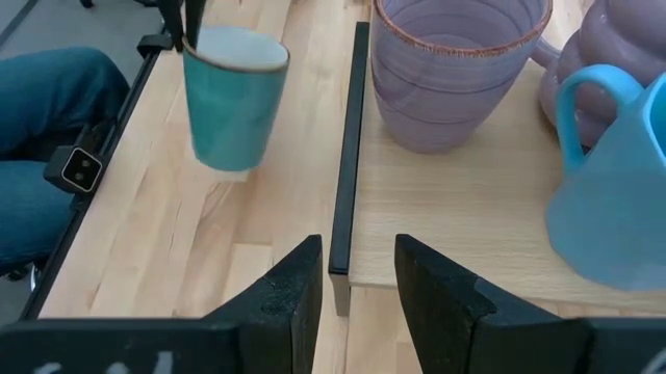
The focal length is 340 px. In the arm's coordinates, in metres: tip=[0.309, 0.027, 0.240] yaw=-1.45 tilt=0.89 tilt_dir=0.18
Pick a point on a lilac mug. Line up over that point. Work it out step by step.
Lilac mug: at (458, 62)
Where the gripper would land: (362, 336)
Gap right in the picture ≈ 0.052 m
Gap up in the picture ≈ 0.098 m
Picture right, in the arm's axes = (cos(yaw), sin(yaw)) = (cos(-1.45), sin(-1.45)) = (0.121, -0.993)
Picture up, in the arm's axes = (-sin(yaw), cos(yaw)) = (0.993, 0.121)
Move = gap right × picture right + gap up × picture up = 0.052 × (0.121, -0.993) + 0.098 × (0.993, 0.121) = (0.104, -0.040) m
New position = tip + move = (0.309, 0.027) + (0.104, -0.040) = (0.413, -0.013) m
Length of the move = √(0.104² + (-0.040)²) = 0.111 m
Already lined up (within 0.02 m)? 0.111 ≥ 0.02, so no
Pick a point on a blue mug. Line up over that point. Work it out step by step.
Blue mug: at (614, 197)
Where the gripper would land: (362, 336)
Gap right in the picture ≈ 0.118 m
Gap up in the picture ≈ 0.035 m
Picture right, in the arm's axes = (cos(yaw), sin(yaw)) = (cos(-1.45), sin(-1.45)) = (0.121, -0.993)
Picture up, in the arm's axes = (-sin(yaw), cos(yaw)) = (0.993, 0.121)
Move = gap right × picture right + gap up × picture up = 0.118 × (0.121, -0.993) + 0.035 × (0.993, 0.121) = (0.049, -0.113) m
New position = tip + move = (0.309, 0.027) + (0.049, -0.113) = (0.358, -0.086) m
Length of the move = √(0.049² + (-0.113)²) = 0.123 m
Already lined up (within 0.02 m)? 0.123 ≥ 0.02, so no
